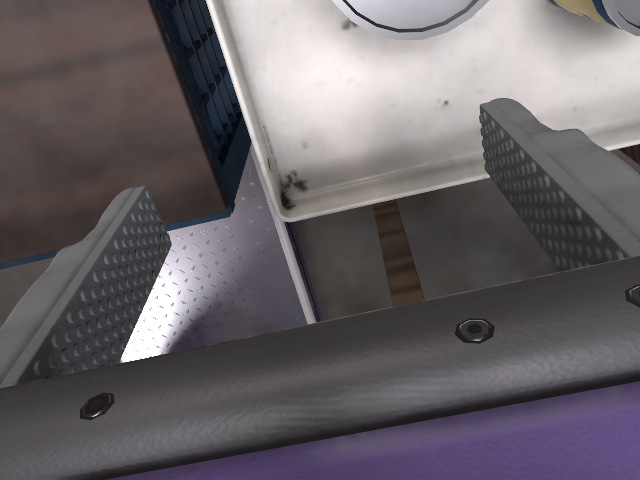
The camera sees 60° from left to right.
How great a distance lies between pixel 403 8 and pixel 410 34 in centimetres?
1.1

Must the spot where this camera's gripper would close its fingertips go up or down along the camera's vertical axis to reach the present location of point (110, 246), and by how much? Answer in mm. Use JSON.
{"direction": "down", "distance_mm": 22}

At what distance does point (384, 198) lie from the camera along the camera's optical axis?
357 millimetres

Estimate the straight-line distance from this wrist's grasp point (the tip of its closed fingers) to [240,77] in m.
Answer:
0.167

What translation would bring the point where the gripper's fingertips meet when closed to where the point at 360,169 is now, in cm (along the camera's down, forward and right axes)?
(-2.7, 19.0, 2.9)

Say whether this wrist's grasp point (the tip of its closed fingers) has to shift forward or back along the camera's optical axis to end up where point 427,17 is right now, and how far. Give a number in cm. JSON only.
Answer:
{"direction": "forward", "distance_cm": 4.2}

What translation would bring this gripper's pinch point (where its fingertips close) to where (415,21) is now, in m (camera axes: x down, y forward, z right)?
(-0.069, 0.042, 0.041)

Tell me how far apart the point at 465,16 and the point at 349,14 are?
1.85 inches

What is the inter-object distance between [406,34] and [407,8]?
0.010m

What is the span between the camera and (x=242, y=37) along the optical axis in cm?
33.1

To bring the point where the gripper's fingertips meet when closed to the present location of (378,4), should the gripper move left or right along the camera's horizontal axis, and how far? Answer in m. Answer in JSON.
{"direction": "right", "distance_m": 0.025}

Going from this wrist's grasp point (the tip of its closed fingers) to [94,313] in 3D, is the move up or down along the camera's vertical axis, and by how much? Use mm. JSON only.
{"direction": "down", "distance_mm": 39}

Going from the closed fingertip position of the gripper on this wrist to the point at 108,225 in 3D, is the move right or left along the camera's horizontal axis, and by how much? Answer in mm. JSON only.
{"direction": "left", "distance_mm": 60}

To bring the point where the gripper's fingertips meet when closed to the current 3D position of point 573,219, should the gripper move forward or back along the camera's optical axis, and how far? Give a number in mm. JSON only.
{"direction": "back", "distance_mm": 72}

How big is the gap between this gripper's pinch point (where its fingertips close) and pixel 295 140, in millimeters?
185

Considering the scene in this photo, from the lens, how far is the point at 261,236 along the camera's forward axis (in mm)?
1220

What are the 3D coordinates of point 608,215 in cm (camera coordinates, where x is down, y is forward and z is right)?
(-0.5, 10.2, 5.4)

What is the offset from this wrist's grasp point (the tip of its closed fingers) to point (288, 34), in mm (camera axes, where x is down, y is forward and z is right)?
(-103, 146, -18)

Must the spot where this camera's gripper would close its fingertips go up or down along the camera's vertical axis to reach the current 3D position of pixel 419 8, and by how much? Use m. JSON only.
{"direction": "up", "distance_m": 0.074}

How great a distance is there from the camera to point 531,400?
0.060 metres
